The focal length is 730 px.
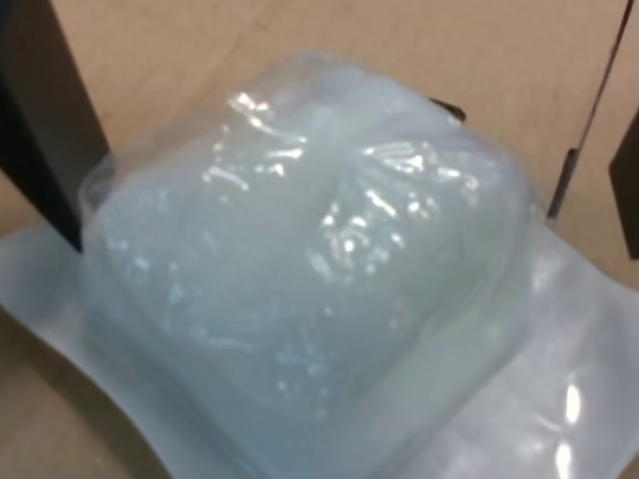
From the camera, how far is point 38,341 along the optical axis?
111mm

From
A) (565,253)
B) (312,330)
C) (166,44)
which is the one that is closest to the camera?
(312,330)

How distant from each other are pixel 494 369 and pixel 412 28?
0.295 feet

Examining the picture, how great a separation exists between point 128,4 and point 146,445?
0.342ft

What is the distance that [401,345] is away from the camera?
3.99 inches

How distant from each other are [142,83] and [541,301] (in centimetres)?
8.9

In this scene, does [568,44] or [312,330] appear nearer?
[312,330]

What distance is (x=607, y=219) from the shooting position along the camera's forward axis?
134 mm

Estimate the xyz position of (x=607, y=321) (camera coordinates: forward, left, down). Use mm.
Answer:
(115, -46, 13)

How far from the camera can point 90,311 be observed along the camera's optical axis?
109mm

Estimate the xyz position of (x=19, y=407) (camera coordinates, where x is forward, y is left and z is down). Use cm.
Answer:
(10.5, 4.2, 2.4)

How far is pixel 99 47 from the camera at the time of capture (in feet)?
0.51

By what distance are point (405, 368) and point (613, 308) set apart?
3.9 cm

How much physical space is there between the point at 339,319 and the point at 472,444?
26 mm

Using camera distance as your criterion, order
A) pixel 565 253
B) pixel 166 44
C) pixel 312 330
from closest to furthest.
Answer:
1. pixel 312 330
2. pixel 565 253
3. pixel 166 44

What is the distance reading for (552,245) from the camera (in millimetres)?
122

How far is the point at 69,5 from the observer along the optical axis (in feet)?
0.54

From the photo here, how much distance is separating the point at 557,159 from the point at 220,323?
0.08 metres

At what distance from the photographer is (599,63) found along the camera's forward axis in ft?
0.54

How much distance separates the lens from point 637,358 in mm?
111

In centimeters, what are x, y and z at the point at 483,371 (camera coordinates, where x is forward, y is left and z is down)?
(10.7, -2.4, 2.0)

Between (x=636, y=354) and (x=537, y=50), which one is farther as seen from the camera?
(x=537, y=50)

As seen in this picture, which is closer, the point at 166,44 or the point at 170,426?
the point at 170,426
